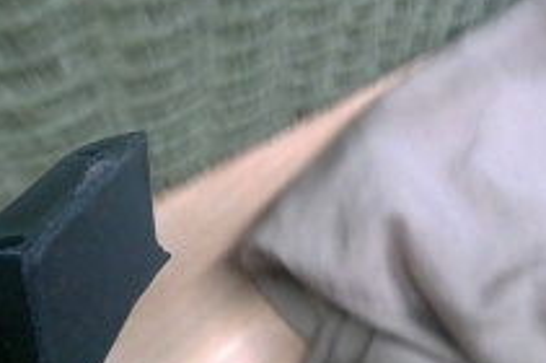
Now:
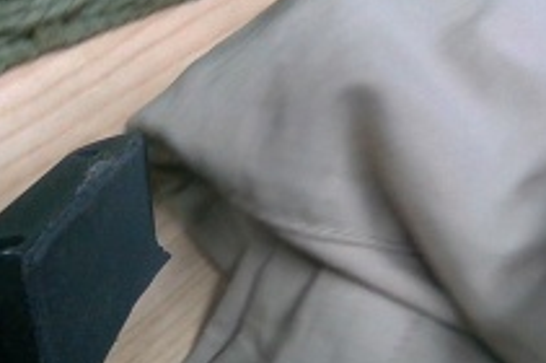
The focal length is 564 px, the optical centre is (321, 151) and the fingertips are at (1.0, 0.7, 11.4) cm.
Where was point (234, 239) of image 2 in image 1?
[313, 317]
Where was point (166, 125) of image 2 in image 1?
[273, 245]
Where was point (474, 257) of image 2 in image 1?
[477, 322]
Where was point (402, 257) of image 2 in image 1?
[428, 326]
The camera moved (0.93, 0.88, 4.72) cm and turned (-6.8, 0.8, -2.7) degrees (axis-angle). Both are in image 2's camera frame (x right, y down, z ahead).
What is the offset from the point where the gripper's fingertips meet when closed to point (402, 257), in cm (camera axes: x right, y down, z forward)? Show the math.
Same point in image 1: (428, 326)
Lens distortion: small
With the camera's turn undone = (428, 326) rotated by (6.8, -0.8, 2.7) degrees = (410, 259)
Shift in x = 410 - 402 = 8 px, too small to triangulate
Estimated depth ~ 9.2 cm
Right of the camera = (x - centre x) * depth / focal length = (402 - 321) * 9.2 / 564 = 1.3 cm
Down from the camera = (y - centre y) * depth / focal length = (257 - 151) * 9.2 / 564 = 1.7 cm
Offset = (right, down, depth) - fingertips = (1.3, 1.7, 9.2) - (1.0, 0.7, 11.4) = (0.3, 1.0, -2.2) cm
Would the fingertips close on that exact spot? yes
